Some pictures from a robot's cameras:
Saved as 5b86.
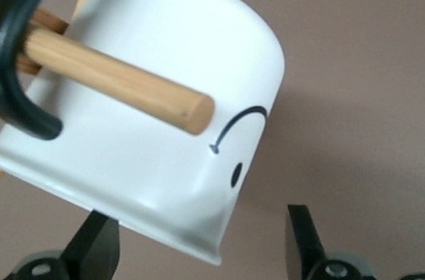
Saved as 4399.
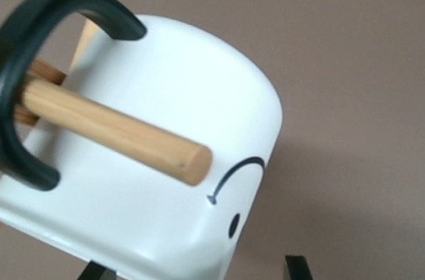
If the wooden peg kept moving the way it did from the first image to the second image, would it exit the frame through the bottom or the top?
the bottom

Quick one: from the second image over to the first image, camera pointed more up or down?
down

